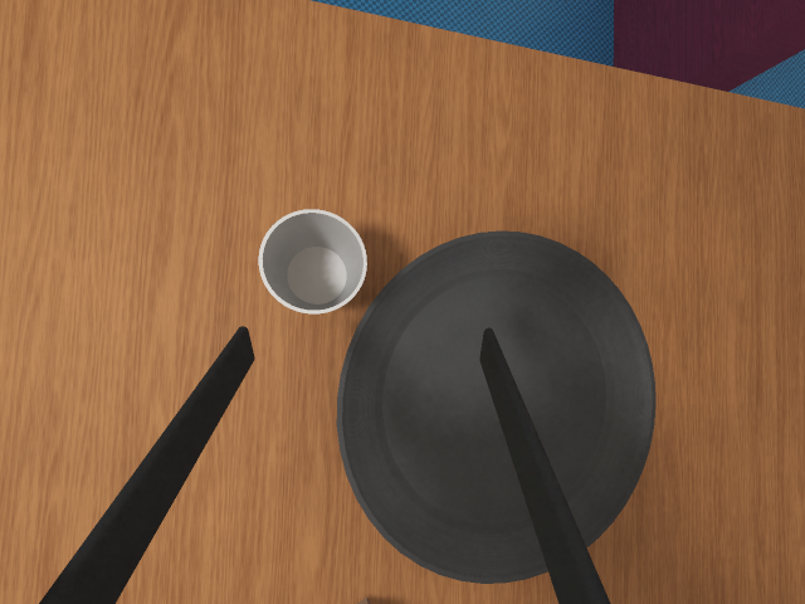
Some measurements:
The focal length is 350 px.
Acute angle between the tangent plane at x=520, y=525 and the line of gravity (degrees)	68
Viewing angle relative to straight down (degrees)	12
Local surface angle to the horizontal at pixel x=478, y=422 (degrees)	0
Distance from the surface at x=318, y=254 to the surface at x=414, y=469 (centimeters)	14.2
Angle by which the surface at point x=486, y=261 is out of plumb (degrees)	65
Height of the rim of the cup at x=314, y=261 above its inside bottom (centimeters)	5.5
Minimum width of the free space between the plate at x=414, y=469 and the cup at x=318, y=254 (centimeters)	1.3
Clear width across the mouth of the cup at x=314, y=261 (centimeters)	4.3
